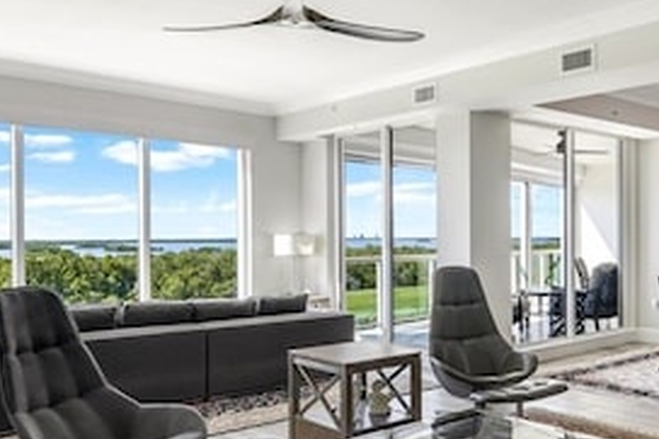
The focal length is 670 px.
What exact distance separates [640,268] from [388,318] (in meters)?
3.12

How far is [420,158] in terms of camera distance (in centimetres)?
749

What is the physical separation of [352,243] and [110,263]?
2.53m

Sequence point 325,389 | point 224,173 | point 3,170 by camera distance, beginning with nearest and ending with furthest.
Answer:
point 325,389 < point 3,170 < point 224,173

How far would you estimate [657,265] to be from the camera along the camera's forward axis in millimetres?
7390

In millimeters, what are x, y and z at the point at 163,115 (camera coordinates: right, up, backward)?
(-1623, 1076, -7786)

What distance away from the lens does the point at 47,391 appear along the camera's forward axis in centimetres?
348

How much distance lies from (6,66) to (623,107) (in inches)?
230

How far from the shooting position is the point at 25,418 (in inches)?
124

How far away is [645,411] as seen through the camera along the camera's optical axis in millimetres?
4437

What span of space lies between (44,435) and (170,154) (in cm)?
509

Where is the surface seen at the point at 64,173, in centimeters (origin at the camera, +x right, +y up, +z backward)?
(-244, 42, -739)

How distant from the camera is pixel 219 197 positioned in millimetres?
8356

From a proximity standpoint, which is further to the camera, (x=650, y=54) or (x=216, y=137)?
(x=216, y=137)

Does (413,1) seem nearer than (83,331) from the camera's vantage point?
Yes

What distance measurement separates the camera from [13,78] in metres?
7.02

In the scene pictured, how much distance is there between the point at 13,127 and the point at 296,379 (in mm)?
4272

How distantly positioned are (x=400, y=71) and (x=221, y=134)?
261 cm

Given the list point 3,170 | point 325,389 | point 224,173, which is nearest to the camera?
point 325,389

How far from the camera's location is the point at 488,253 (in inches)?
233

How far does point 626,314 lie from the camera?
7.50m

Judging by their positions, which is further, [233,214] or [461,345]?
[233,214]

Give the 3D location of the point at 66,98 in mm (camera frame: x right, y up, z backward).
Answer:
(-2358, 1126, -7253)
